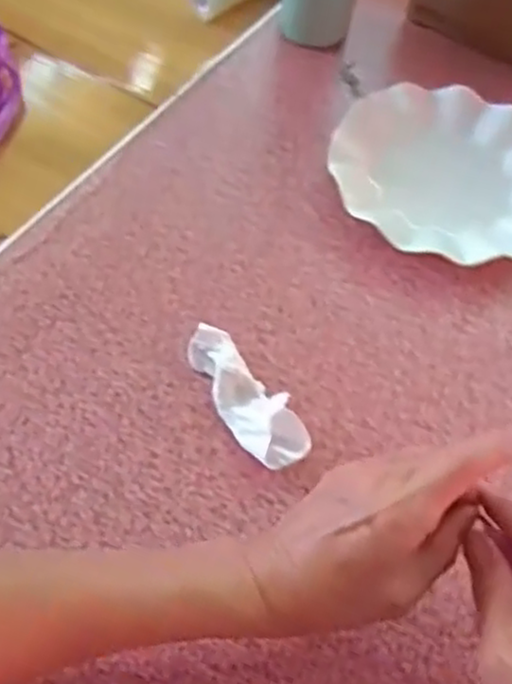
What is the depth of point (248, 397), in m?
0.47
